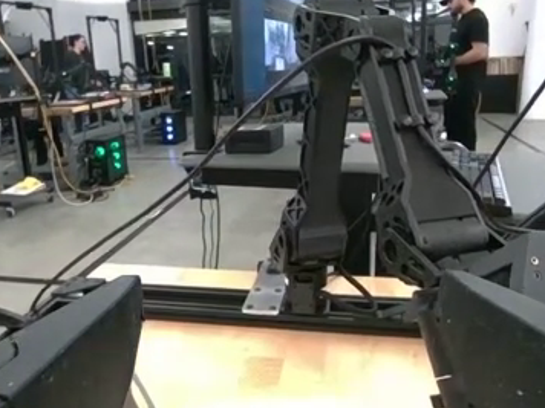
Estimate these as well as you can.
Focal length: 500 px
### Tell me the distance from the viewpoint to the surface at [239, 330]. Use m. A rough figure will do.
The camera is 0.66 metres from the surface at [239, 330].

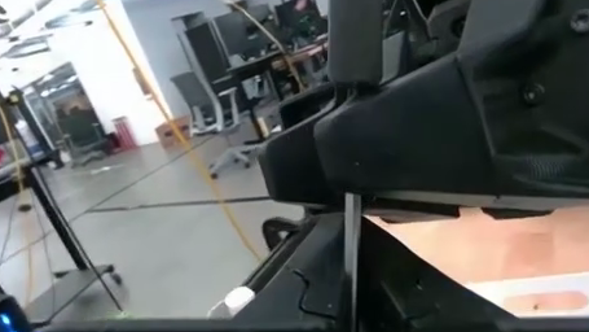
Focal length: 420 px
### Tell me the distance from the viewpoint to the surface at [143, 272]. Use m. A rough figure will do.
The camera is 2.84 metres from the surface at [143, 272].

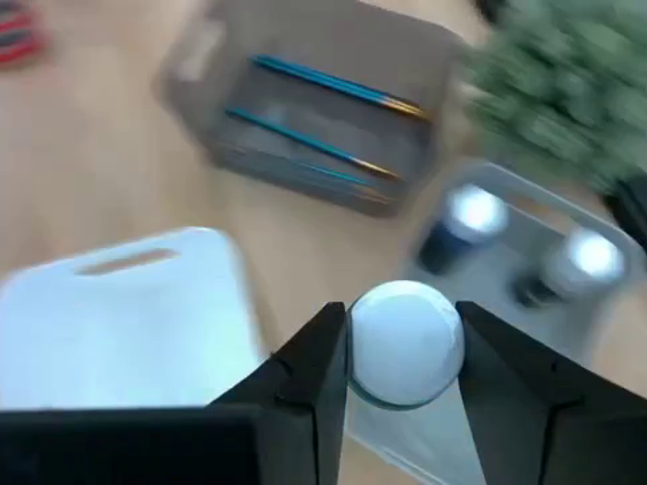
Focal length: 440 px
### Tell me the distance from the viewpoint to the surface at [406, 24]. Use m. A rough figure will do.
The camera is 0.32 metres from the surface at [406, 24].

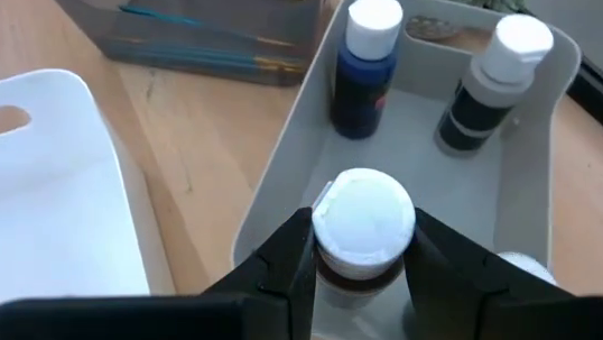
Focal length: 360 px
### Tell me the distance from the viewpoint to the surface at [295, 265]. Use m. A rough figure will do.
The camera is 0.07 metres from the surface at [295, 265].

